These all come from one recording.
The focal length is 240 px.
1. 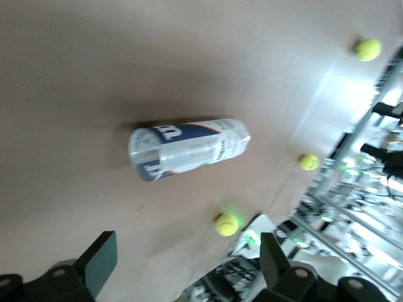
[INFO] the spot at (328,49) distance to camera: 26.0 inches
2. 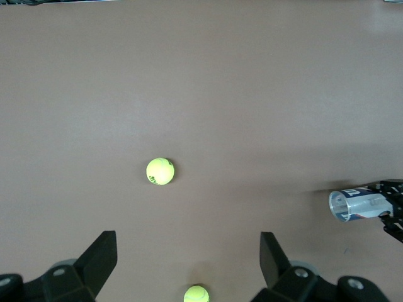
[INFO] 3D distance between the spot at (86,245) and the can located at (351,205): 26.3 inches
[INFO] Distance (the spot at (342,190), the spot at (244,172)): 9.4 inches
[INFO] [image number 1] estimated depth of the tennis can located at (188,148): 13.5 inches
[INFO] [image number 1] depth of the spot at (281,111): 25.8 inches
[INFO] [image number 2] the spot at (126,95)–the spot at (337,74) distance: 21.3 inches
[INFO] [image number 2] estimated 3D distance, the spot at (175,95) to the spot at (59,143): 12.9 inches
